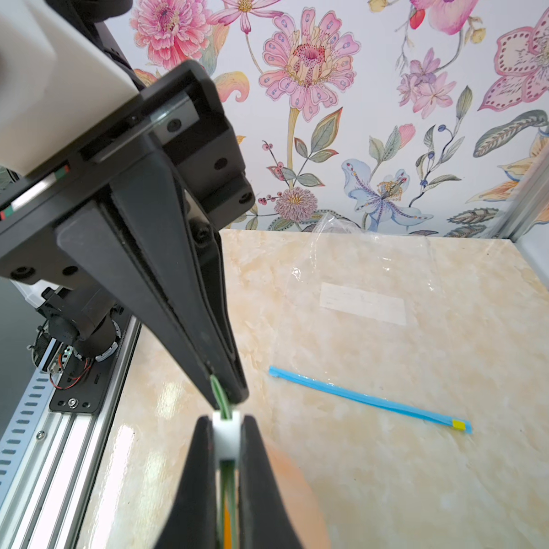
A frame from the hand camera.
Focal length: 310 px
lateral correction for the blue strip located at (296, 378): right
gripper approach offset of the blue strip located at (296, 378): 264 mm
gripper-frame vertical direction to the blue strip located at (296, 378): down
